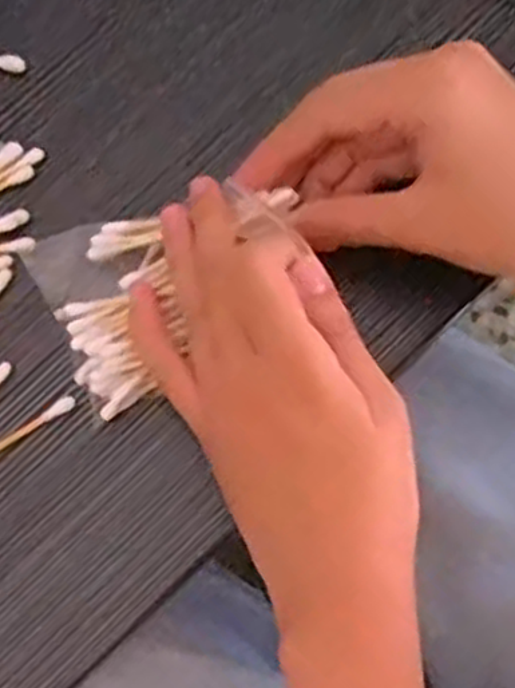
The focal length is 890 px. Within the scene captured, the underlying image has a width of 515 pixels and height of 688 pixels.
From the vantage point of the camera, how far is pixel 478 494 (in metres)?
0.361

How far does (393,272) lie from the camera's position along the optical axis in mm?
353

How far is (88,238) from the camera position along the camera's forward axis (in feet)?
1.152

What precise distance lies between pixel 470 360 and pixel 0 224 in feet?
0.668

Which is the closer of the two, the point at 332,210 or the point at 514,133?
the point at 514,133

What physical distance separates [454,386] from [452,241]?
85 mm

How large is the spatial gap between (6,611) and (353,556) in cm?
14.0

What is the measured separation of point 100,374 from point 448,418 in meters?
0.144

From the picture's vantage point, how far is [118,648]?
0.337 metres

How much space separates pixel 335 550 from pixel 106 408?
0.343ft

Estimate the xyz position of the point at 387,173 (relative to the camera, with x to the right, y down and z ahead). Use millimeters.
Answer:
(48, -62, 343)

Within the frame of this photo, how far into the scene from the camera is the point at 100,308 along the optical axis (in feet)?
1.110

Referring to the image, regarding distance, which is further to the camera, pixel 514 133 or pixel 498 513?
pixel 498 513

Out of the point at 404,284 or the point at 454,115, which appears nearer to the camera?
the point at 454,115

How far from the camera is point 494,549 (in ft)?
1.188

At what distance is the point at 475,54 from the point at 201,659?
0.782ft

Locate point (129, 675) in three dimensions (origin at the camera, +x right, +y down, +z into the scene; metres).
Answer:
(-0.050, 0.129, 0.335)

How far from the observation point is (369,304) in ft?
1.159

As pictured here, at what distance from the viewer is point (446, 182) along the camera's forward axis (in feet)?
1.012

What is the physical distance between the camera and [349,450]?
11.20 inches

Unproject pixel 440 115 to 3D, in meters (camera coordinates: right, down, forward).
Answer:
(0.059, -0.072, 0.301)
